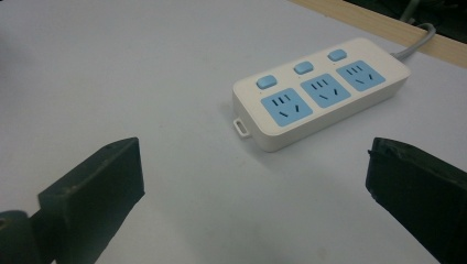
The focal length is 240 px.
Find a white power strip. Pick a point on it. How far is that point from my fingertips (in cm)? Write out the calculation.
Where the fingertips would meet: pixel (252, 145), depth ≈ 11.2 cm
White power strip: pixel (297, 97), depth ≈ 21.1 cm
Forward = object depth - fingertip depth = 21.1 - 11.2 = 9.9 cm
Right of the fingertips ≈ 4.8 cm
Down from the fingertips ≈ -3.7 cm
Distance = √(forward² + right² + down²) = √(9.9² + 4.8² + (-3.7)²) = 11.6 cm
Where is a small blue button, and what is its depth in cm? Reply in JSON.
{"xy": [304, 67], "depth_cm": 22.8}
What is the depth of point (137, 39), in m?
0.32
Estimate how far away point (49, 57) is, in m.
0.30
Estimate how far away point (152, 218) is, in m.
0.18
